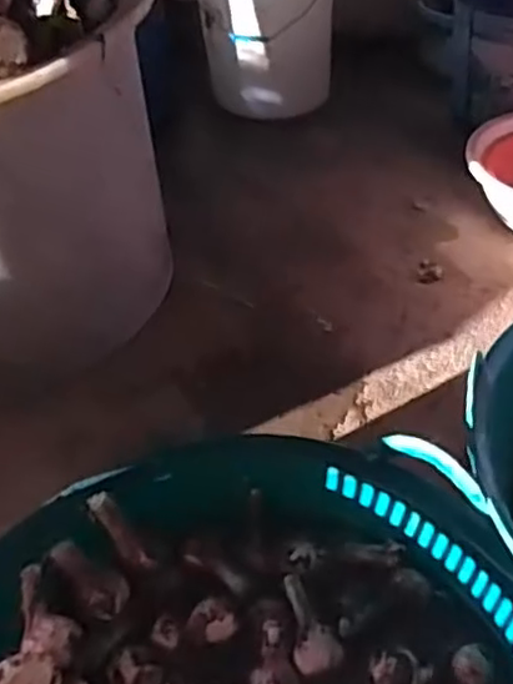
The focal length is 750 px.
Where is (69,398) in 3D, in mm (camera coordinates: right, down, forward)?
(-249, 76, 1061)

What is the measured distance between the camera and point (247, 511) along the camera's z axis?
2.476 ft

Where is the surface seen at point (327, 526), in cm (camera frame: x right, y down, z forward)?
(7.1, 17.8, 73.5)

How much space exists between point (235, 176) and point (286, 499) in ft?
3.083

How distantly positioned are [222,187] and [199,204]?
0.085 metres

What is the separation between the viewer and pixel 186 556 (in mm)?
727

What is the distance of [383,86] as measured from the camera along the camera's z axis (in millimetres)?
1673

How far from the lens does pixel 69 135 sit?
988mm

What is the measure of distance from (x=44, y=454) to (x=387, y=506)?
524 millimetres

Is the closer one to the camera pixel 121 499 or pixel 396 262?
pixel 121 499

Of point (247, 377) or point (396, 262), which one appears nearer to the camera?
point (247, 377)

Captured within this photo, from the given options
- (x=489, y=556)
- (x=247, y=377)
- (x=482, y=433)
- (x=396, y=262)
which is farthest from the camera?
(x=396, y=262)

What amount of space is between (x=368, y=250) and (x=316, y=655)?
0.748 meters

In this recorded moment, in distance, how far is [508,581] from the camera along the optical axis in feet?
2.067

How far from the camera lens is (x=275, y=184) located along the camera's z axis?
1505 millimetres

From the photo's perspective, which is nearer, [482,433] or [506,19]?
[482,433]

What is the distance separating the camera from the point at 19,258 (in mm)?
995

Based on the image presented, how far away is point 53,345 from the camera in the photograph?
3.438 ft

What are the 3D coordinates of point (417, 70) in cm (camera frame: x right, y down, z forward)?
(36.8, -61.9, 165.7)

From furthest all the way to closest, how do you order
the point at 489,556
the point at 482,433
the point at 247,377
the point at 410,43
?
the point at 410,43 → the point at 247,377 → the point at 482,433 → the point at 489,556

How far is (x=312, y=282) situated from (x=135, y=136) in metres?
0.353

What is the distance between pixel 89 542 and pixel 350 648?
25.1 cm

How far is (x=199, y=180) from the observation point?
1540 mm
